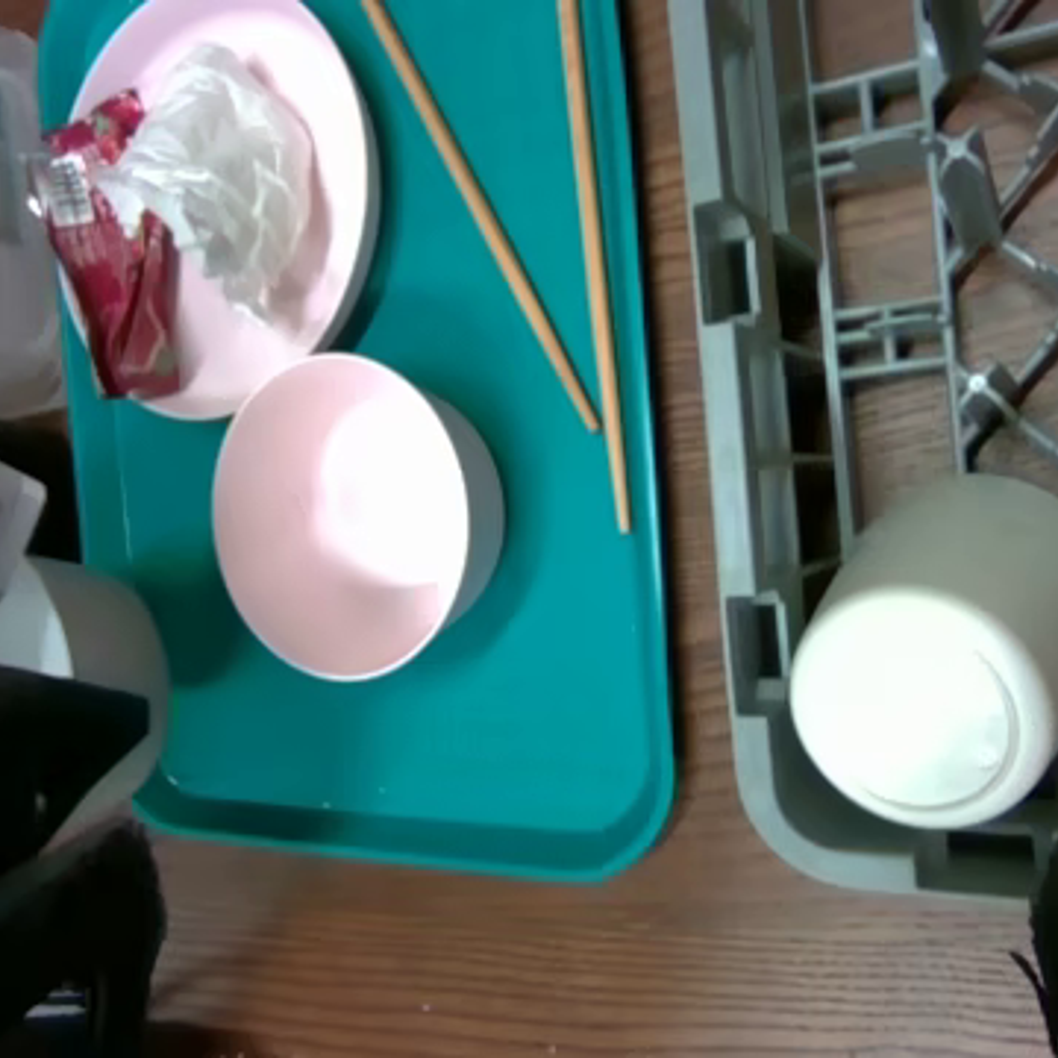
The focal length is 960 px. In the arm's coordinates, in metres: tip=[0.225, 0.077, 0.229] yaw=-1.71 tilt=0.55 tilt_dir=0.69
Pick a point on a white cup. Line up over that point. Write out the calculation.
White cup: at (965, 633)
Where the gripper would land: (834, 651)
Offset right in the image: about 0.026 m
Offset up in the image: about 0.006 m
Image right, in the arm's axes = (cos(yaw), sin(yaw)) = (cos(-1.71), sin(-1.71)) = (-0.139, -0.990)
Image up, in the arm's axes = (-sin(yaw), cos(yaw)) = (0.990, -0.139)
Move = offset right * image right + offset up * image up = 0.026 * (-0.139, -0.990) + 0.006 * (0.990, -0.139) = (0.002, -0.027) m
Goal = tip + move = (0.225, 0.077) + (0.002, -0.027) = (0.227, 0.050) m
Length of the move = sqrt(0.002^2 + (-0.027)^2) = 0.027 m
Already lined up (within 0.02 m)? 0.027 >= 0.02, so no
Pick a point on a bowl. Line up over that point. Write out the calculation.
Bowl: at (357, 501)
Where the gripper would land: (834, 651)
Offset right in the image: about -0.215 m
Offset up in the image: about 0.023 m
Image right, in the arm's axes = (cos(yaw), sin(yaw)) = (cos(-1.71), sin(-1.71)) = (-0.139, -0.990)
Image up, in the arm's axes = (-sin(yaw), cos(yaw)) = (0.990, -0.139)
Move = offset right * image right + offset up * image up = -0.215 * (-0.139, -0.990) + 0.023 * (0.990, -0.139) = (0.053, 0.210) m
Goal = tip + move = (0.225, 0.077) + (0.053, 0.210) = (0.278, 0.287) m
Length of the move = sqrt(0.053^2 + 0.210^2) = 0.217 m
Already lined up (within 0.02 m)? 0.217 >= 0.02, so no
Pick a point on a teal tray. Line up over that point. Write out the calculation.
Teal tray: at (480, 762)
Where the gripper would land: (834, 651)
Offset right in the image: about -0.161 m
Offset up in the image: about -0.081 m
Image right, in the arm's axes = (cos(yaw), sin(yaw)) = (cos(-1.71), sin(-1.71)) = (-0.139, -0.990)
Image up, in the arm's axes = (-sin(yaw), cos(yaw)) = (0.990, -0.139)
Move = offset right * image right + offset up * image up = -0.161 * (-0.139, -0.990) + (-0.081) * (0.990, -0.139) = (-0.058, 0.171) m
Goal = tip + move = (0.225, 0.077) + (-0.058, 0.171) = (0.167, 0.248) m
Length of the move = sqrt((-0.058)^2 + 0.171^2) = 0.181 m
Already lined up (within 0.02 m)? 0.181 >= 0.02, so no
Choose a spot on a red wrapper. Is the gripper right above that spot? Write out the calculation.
Red wrapper: at (121, 268)
Where the gripper would land: (834, 651)
Offset right in the image: about -0.333 m
Offset up in the image: about 0.125 m
Image right, in the arm's axes = (cos(yaw), sin(yaw)) = (cos(-1.71), sin(-1.71)) = (-0.139, -0.990)
Image up, in the arm's axes = (-sin(yaw), cos(yaw)) = (0.990, -0.139)
Move = offset right * image right + offset up * image up = -0.333 * (-0.139, -0.990) + 0.125 * (0.990, -0.139) = (0.170, 0.312) m
Goal = tip + move = (0.225, 0.077) + (0.170, 0.312) = (0.395, 0.389) m
Length of the move = sqrt(0.170^2 + 0.312^2) = 0.355 m
Lined up (within 0.02 m)? 0.355 >= 0.02, so no
